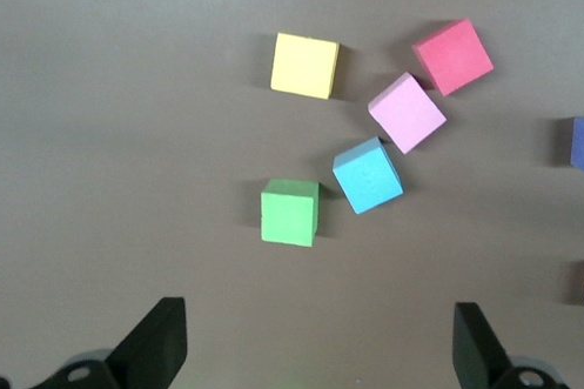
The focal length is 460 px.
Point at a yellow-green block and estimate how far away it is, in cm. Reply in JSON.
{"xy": [289, 200], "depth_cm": 51.6}
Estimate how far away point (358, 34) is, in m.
0.529
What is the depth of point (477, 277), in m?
0.599
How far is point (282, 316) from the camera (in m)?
0.621
